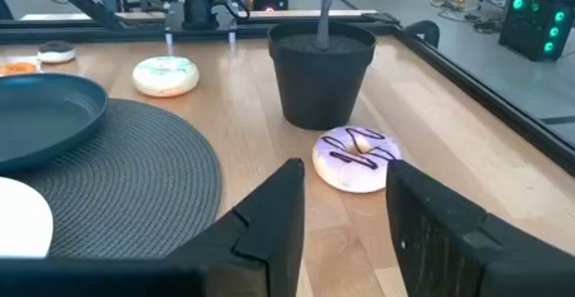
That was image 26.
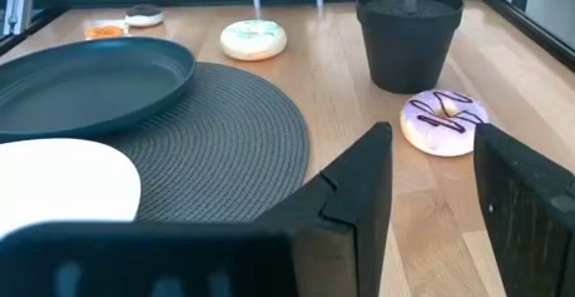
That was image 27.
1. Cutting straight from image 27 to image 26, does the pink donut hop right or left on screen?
left
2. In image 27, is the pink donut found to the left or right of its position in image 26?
right
